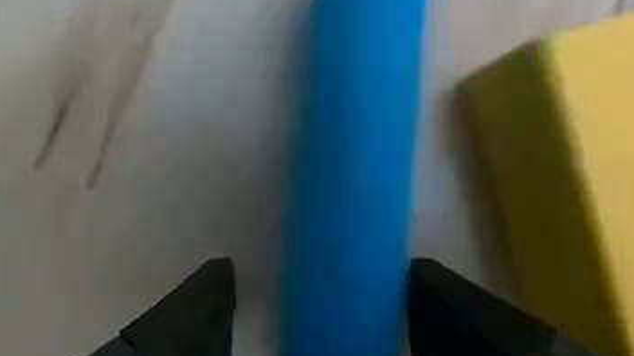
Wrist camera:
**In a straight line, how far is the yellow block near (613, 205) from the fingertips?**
5.0 cm

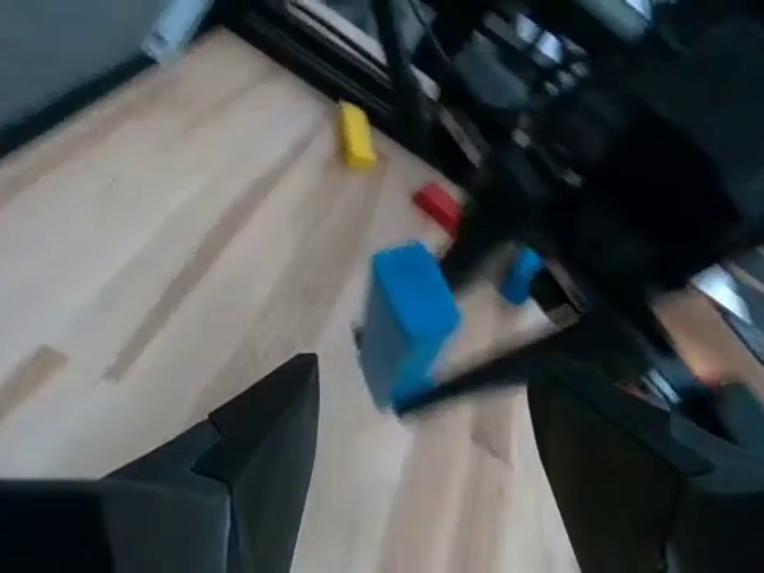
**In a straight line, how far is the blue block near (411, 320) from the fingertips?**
4.3 cm

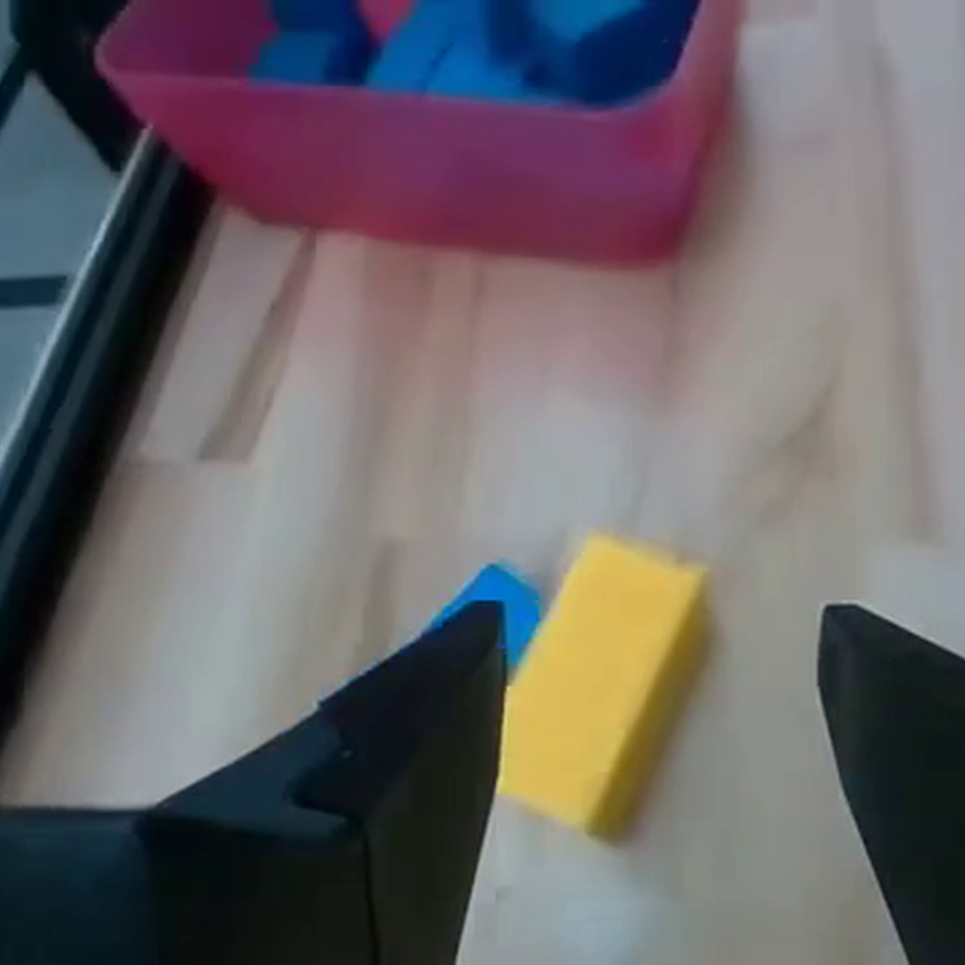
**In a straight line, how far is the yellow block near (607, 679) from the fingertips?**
8.3 cm

